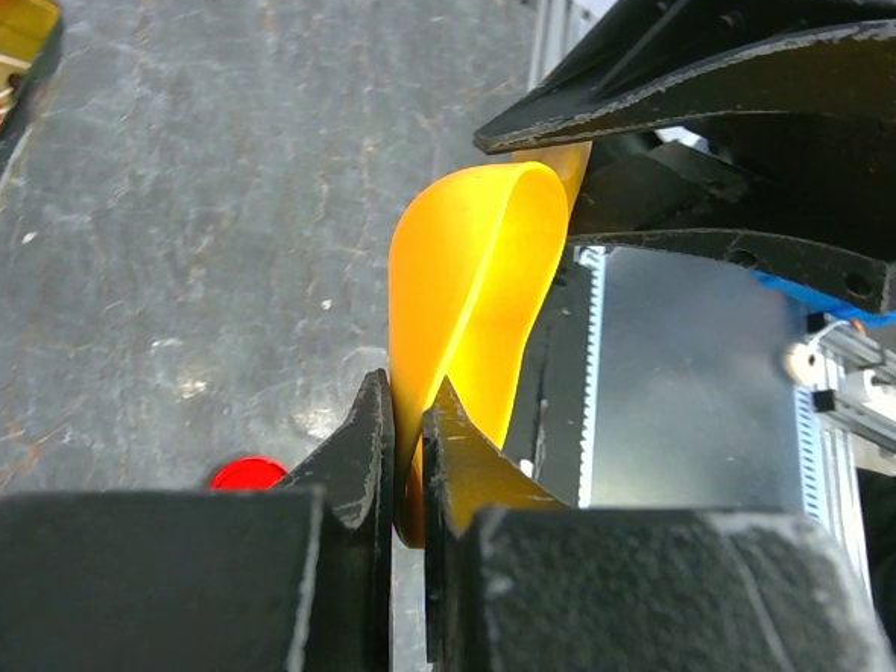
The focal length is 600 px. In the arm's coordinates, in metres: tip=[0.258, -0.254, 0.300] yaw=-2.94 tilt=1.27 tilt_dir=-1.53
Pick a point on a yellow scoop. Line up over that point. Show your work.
Yellow scoop: pixel (479, 242)
Spot straight below the gripper: (214, 474)
Offset right in the picture ≈ 0.005 m
Offset up in the picture ≈ 0.030 m
Picture right, in the arm's axes = (cos(yaw), sin(yaw)) = (cos(-2.94), sin(-2.94)) = (-0.980, -0.200)
Picture up, in the arm's axes = (-sin(yaw), cos(yaw)) = (0.200, -0.980)
Move = offset right × picture right + offset up × picture up = 0.005 × (-0.980, -0.200) + 0.030 × (0.200, -0.980) = (0.001, -0.030) m
New position = tip + move = (0.258, -0.254) + (0.001, -0.030) = (0.259, -0.284) m
Length of the move = √(0.001² + (-0.030)²) = 0.030 m
Lined up already (within 0.02 m)? 0.030 ≥ 0.02, so no
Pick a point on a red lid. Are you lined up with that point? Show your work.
Red lid: pixel (249, 473)
Spot straight below the gripper: (214, 474)
Offset right in the picture ≈ 0.022 m
Offset up in the picture ≈ 0.001 m
Picture right, in the arm's axes = (cos(yaw), sin(yaw)) = (cos(-2.94), sin(-2.94)) = (-0.980, -0.200)
Picture up, in the arm's axes = (-sin(yaw), cos(yaw)) = (0.200, -0.980)
Move = offset right × picture right + offset up × picture up = 0.022 × (-0.980, -0.200) + 0.001 × (0.200, -0.980) = (-0.021, -0.005) m
New position = tip + move = (0.258, -0.254) + (-0.021, -0.005) = (0.237, -0.259) m
Length of the move = √((-0.021)² + (-0.005)²) = 0.022 m
Lined up (within 0.02 m)? 0.022 ≥ 0.02, so no
